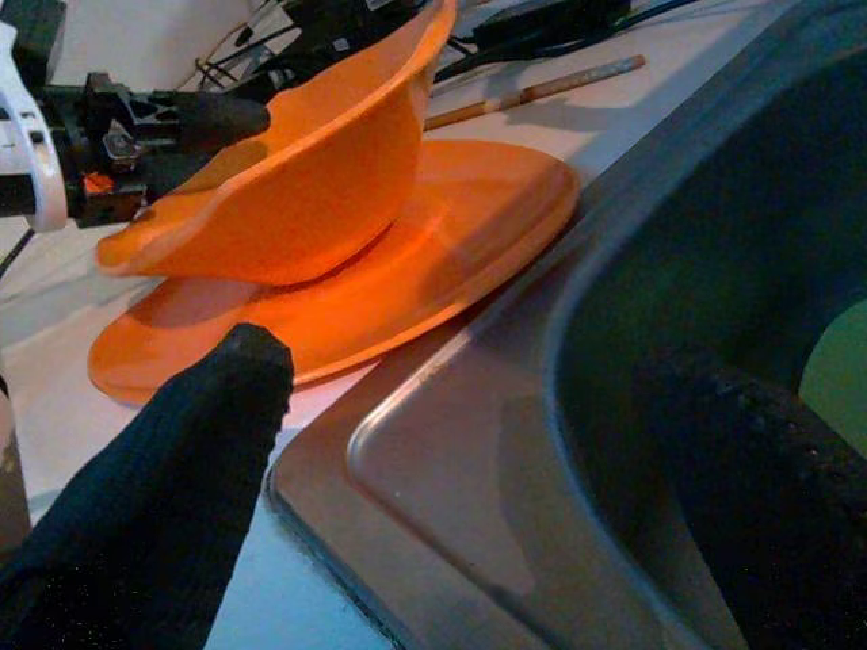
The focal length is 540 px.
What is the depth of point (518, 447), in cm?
14.4
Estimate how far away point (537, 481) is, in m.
0.134
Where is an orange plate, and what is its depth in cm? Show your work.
Location: (489, 203)
Endpoints: (122, 399), (563, 163)
Span in the image = √((563 − 122)² + (399 − 163)²) = 500 px
True span ≈ 22.3 cm
Distance = focal length × true span / span in the image = 540 × 22.3 / 500 = 24.1 cm
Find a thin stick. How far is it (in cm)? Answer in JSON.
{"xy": [585, 77], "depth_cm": 36.6}
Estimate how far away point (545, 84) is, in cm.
37.9
